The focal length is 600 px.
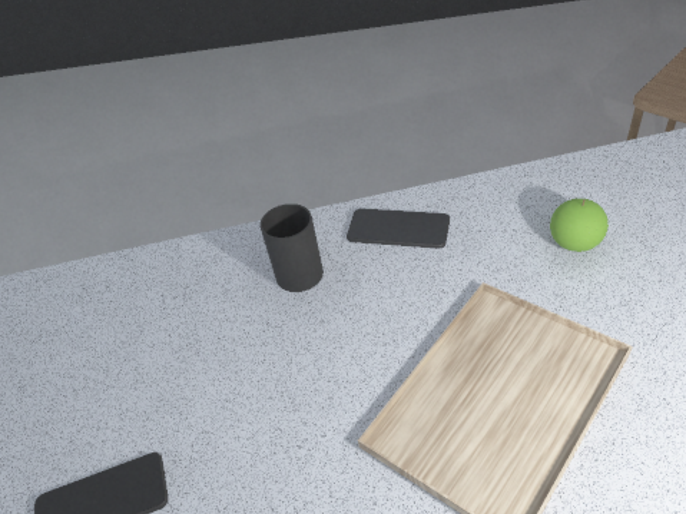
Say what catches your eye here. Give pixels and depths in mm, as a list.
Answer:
- mug (295, 251): 837 mm
- tray (497, 410): 714 mm
- phone (99, 503): 688 mm

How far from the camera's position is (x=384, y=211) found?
98.7 centimetres

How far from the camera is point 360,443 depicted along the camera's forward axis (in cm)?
69.5

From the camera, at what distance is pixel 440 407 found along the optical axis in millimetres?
727

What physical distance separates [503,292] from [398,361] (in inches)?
6.90

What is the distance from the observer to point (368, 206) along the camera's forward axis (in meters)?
1.012

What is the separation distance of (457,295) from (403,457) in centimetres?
25.8

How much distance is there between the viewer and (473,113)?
8.957 ft

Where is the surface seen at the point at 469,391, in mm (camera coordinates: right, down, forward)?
(155, 165, 737)

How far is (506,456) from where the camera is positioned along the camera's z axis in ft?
2.207

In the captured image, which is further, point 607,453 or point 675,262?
point 675,262

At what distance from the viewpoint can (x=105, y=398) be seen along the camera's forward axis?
80.1 cm

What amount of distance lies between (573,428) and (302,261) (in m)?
0.410

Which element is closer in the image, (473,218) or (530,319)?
(530,319)

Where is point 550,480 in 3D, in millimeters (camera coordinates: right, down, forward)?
(226, 242, 647)

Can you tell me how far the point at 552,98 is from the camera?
8.992 feet

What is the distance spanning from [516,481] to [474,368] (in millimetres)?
152

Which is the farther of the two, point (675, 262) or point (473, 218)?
point (473, 218)
